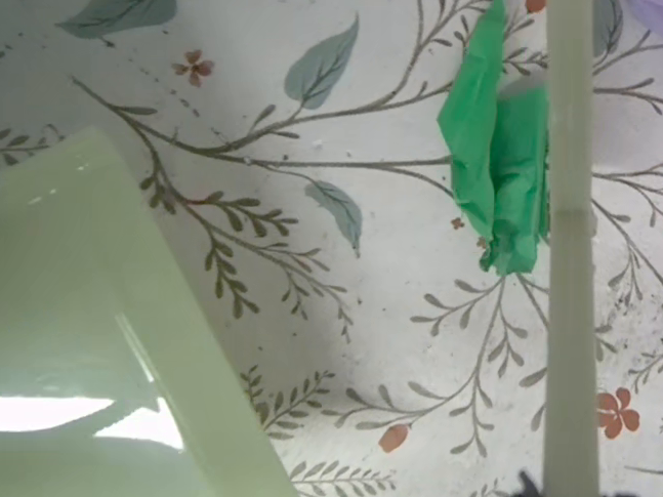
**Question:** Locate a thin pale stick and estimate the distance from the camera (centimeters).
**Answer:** 568,187, 10.5 cm

